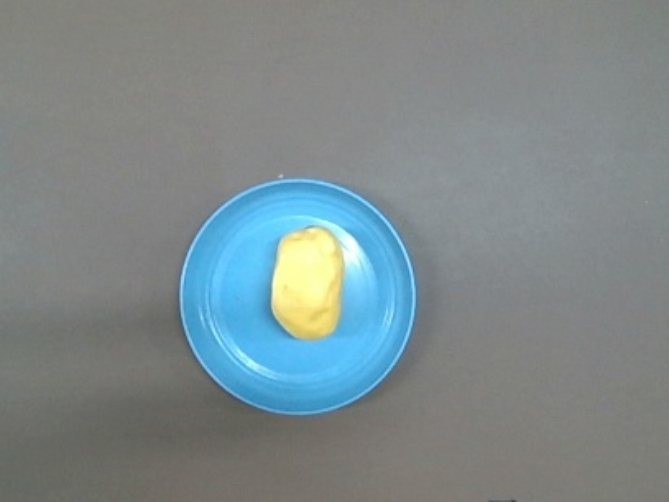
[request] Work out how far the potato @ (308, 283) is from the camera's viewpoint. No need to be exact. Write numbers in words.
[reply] Fifty centimetres
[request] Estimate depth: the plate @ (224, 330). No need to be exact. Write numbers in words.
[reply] Fifty-five centimetres
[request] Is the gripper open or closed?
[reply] Can't tell; no gripper is visible.
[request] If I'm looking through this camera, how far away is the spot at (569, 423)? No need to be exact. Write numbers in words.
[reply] Fifty-five centimetres
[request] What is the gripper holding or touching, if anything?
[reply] Nothing that can be seen; the gripper isn't in view.
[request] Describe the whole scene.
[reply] A round blue plate sits on a plain grey surface, seen from above. A lumpy yellow object that looks like a potato rests near the middle of the plate. The rest of the surface is almost empty.
